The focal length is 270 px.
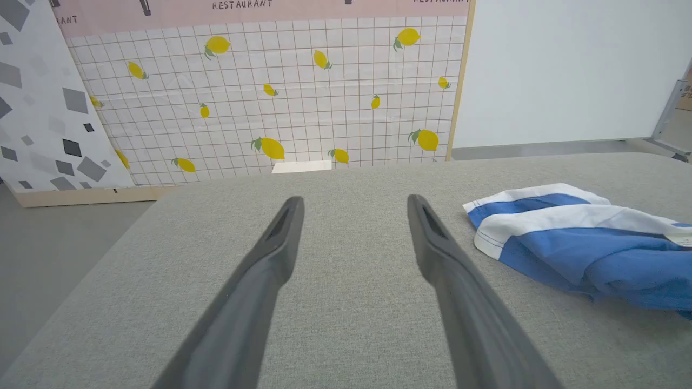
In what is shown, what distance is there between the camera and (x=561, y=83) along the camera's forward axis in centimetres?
107.7

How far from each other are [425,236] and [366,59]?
2.850 feet

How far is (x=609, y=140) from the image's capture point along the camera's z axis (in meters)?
1.259

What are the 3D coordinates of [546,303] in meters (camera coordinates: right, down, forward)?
(0.192, 0.114, 0.241)

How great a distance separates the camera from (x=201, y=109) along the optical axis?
890 millimetres

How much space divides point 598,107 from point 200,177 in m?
1.743

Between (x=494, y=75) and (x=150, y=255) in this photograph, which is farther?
(x=494, y=75)

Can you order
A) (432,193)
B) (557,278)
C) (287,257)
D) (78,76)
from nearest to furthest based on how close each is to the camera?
(287,257)
(557,278)
(432,193)
(78,76)

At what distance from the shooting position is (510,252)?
27.4cm

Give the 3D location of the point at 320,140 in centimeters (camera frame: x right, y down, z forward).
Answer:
(-8.8, -16.2, 97.5)

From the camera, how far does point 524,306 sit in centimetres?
24.0

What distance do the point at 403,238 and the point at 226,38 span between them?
2.661 feet

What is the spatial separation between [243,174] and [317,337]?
889 mm

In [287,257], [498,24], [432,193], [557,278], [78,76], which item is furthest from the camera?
[498,24]

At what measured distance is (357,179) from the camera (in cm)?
45.8

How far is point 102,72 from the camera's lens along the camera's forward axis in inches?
31.63

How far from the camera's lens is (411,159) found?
102.7cm

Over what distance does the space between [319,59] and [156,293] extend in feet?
2.523

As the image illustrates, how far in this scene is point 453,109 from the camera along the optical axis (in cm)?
94.7

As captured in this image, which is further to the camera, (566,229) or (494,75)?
(494,75)

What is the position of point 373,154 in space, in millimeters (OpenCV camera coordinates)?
(113, -113, 1019)

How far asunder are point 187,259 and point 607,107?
1681 mm

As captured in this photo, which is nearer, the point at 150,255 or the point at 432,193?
the point at 150,255
